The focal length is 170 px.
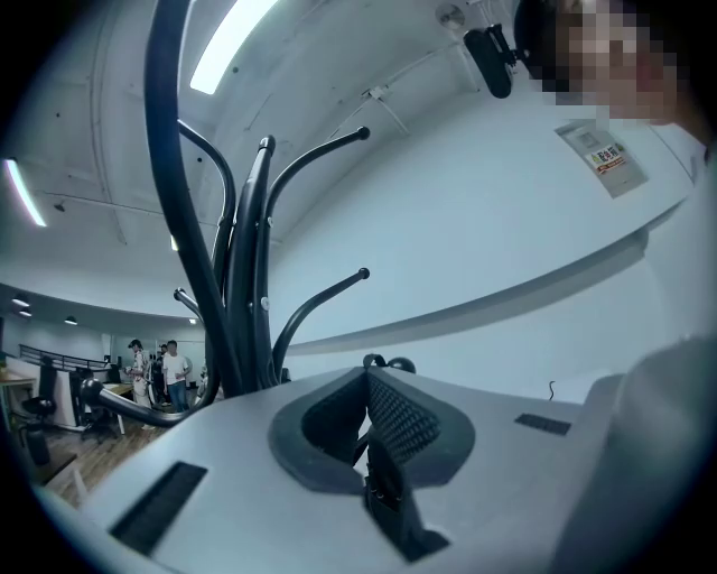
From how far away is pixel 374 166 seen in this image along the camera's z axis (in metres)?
1.397

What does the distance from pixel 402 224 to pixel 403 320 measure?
66.1 centimetres

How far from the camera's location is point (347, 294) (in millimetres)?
1419

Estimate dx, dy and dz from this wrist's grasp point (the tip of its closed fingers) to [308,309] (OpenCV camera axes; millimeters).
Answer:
(-70, -24, 83)

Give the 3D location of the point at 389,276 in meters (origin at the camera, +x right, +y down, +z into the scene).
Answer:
(0.194, -0.060, 1.177)

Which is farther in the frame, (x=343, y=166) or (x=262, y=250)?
(x=343, y=166)

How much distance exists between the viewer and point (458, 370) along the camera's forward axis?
2.953ft

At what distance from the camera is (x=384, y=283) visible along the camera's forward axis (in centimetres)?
119.4

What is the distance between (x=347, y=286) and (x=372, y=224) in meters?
1.182

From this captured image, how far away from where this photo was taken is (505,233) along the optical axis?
0.721 meters

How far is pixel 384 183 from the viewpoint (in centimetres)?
129.3

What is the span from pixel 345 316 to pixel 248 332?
51.71 inches

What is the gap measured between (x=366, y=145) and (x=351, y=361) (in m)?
2.094

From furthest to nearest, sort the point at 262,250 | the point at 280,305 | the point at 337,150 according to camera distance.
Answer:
the point at 280,305 > the point at 337,150 > the point at 262,250

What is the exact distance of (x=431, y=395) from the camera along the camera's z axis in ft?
0.216

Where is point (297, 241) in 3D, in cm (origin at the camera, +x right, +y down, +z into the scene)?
(-85.6, -57.8, 214.3)

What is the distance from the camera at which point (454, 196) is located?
3.009 feet

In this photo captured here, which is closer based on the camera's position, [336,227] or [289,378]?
[336,227]

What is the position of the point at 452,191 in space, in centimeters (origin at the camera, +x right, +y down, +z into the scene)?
(57.5, -59.8, 92.6)

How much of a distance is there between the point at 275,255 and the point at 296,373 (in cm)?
188.0

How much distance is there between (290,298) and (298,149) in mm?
1750

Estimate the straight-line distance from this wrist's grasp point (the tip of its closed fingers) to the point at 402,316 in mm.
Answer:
1014

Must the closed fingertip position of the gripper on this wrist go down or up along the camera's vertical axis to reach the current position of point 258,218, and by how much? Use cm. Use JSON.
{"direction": "up", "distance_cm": 12.5}

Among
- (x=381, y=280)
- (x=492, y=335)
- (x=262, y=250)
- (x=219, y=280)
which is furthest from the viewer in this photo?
(x=381, y=280)

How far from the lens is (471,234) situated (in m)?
0.845

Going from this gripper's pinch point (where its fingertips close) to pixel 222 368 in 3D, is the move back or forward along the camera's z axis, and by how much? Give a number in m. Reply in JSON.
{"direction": "back", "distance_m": 0.023}

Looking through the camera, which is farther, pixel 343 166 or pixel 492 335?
pixel 343 166
